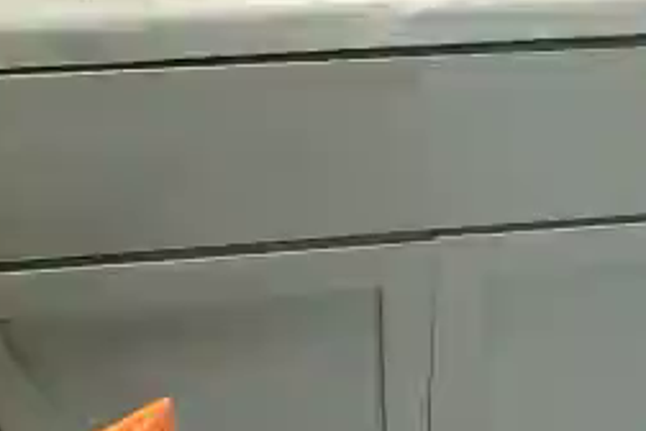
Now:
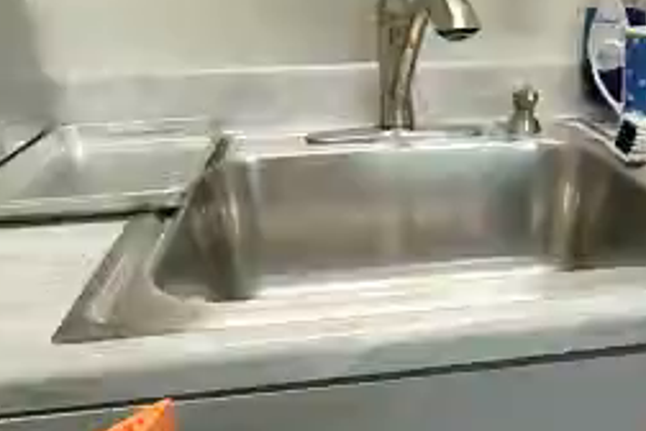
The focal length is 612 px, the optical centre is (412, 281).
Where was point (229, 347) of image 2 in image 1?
[264, 5]
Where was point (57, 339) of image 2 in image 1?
out of view
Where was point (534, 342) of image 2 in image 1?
[591, 19]
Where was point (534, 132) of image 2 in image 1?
out of view
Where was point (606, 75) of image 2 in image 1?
out of view
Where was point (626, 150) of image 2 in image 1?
out of view
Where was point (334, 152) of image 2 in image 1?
out of view
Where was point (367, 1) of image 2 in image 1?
out of view
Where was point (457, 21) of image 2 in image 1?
out of view
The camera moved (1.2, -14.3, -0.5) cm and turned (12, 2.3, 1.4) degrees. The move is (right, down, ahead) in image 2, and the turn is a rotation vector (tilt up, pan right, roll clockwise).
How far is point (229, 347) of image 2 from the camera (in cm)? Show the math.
Match in image 1: (264, 5)
Lens distortion: small
Without the rotation = (264, 5) rotated by (-12, -2.3, -1.4) degrees = (244, 150)
Parallax in y = 150 - 347 = -197 px
Pixels from centre = 150 - 281 = -131 px
Depth = (focal length * move down - pixels from centre * move ahead) / parallax = (612 * (-14.3) - (-131) * (-0.5)) / (-197) = (-8751.6 - 65.5) / (-197) = -8817.1 / (-197) = 44.8 cm
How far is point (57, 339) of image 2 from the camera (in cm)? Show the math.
Match in image 1: out of view, so can't triangulate
Depth by eye ≈ 43.9 cm
